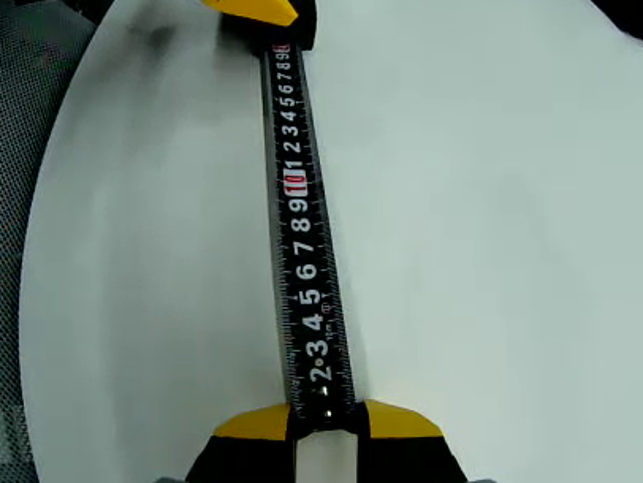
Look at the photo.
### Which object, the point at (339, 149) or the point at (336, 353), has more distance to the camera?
the point at (339, 149)

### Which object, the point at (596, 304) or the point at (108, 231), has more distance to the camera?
the point at (108, 231)

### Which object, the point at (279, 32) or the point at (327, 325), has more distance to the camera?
the point at (279, 32)

